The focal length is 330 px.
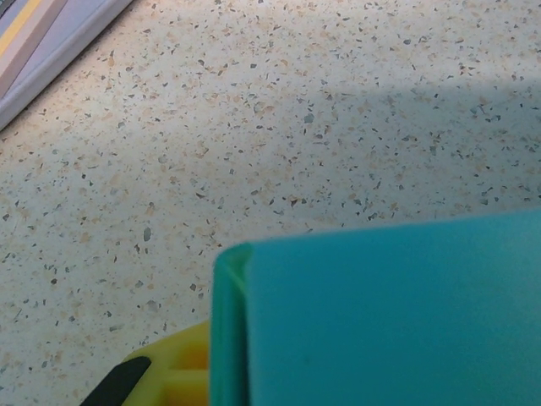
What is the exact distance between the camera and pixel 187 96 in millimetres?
154

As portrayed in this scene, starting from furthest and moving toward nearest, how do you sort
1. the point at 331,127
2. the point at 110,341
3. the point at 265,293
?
the point at 331,127 > the point at 110,341 > the point at 265,293

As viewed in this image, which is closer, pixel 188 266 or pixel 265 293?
pixel 265 293

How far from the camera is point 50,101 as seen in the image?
6.21 inches

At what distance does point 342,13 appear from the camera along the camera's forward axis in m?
0.163

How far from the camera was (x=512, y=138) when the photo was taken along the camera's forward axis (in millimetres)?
139

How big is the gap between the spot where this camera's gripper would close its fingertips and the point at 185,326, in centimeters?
4.7

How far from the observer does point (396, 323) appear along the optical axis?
5.3cm

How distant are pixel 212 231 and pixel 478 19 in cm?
16.1

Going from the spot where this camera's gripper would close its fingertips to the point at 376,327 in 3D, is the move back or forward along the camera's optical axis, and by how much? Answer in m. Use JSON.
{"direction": "back", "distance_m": 0.039}

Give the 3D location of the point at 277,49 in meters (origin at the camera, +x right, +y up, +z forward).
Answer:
(0.004, 0.074, 0.159)

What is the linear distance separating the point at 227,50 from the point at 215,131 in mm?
45

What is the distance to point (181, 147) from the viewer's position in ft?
0.480

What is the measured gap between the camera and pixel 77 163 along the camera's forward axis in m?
0.147

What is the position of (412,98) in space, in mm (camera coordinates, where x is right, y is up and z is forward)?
(64, 47, 147)

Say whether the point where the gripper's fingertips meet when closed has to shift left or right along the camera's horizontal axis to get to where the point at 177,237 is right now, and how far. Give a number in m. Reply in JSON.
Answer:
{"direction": "left", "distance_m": 0.039}

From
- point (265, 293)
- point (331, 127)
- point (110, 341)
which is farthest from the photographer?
point (331, 127)

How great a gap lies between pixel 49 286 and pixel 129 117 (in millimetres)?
80

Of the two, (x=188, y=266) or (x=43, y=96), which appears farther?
(x=43, y=96)

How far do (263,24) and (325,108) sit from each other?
0.057 meters

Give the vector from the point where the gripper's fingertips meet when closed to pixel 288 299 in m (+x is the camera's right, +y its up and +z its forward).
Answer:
(0.002, 0.018, -0.039)

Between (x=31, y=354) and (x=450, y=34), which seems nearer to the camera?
(x=31, y=354)

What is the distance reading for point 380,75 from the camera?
15.1 cm

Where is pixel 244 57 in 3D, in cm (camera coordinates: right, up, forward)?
(-1.2, 7.0, 15.9)

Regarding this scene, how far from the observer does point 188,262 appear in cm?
13.1

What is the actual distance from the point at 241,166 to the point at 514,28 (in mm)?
145

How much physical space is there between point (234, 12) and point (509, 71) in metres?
0.134
